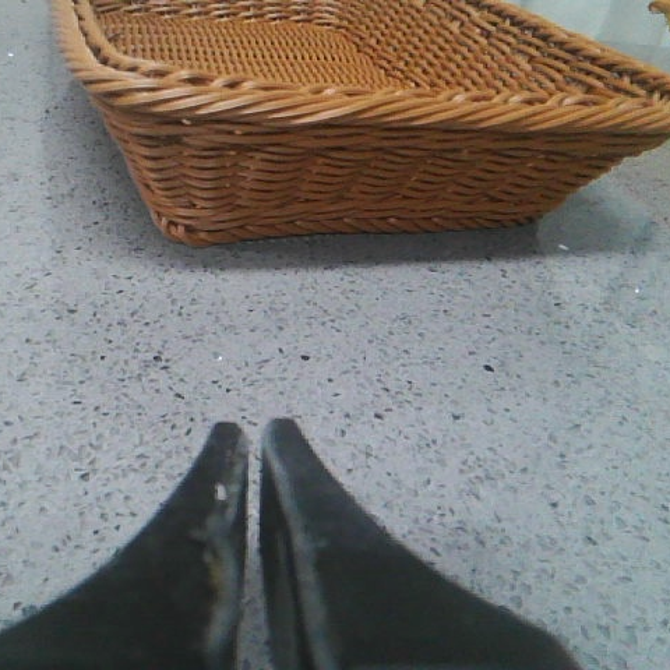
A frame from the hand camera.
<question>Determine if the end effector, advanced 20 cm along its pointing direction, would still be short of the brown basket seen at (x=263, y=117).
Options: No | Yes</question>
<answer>No</answer>
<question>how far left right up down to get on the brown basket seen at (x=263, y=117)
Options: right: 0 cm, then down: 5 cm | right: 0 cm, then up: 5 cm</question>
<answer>right: 0 cm, then up: 5 cm</answer>
